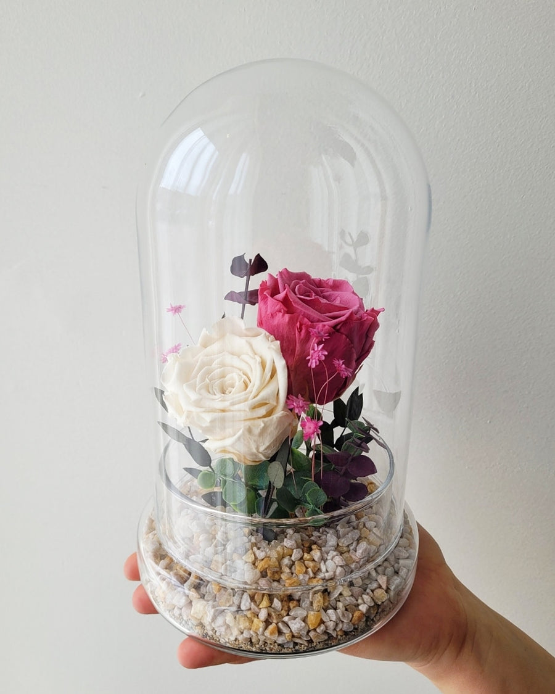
* **the white rose at 232,390 width (m):** 0.058
* **physical length of the glass base dish at 286,603 (m):** 0.107
